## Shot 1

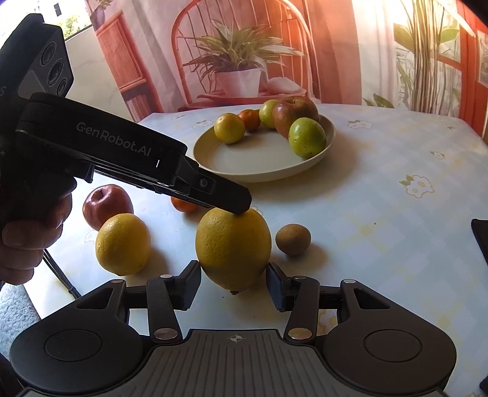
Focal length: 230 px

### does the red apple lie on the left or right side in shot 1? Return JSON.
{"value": "left"}

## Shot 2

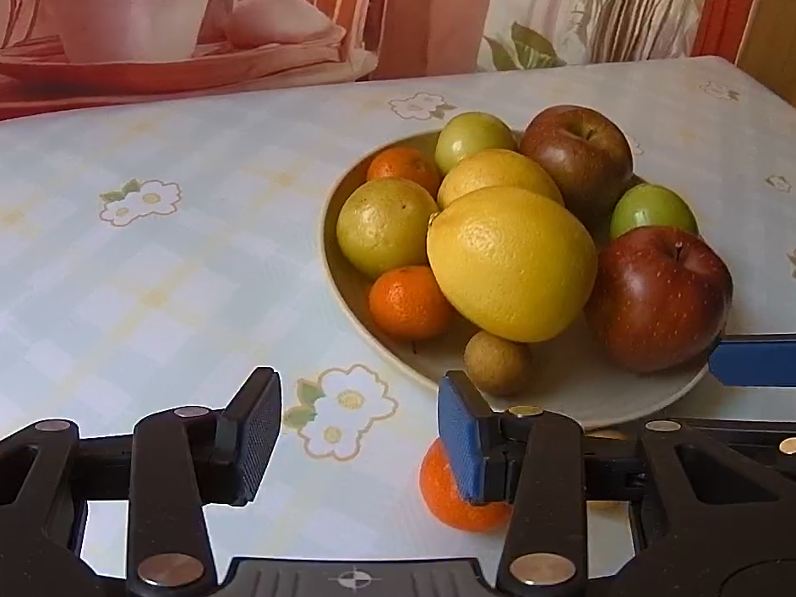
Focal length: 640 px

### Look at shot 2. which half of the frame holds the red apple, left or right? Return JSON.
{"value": "right"}

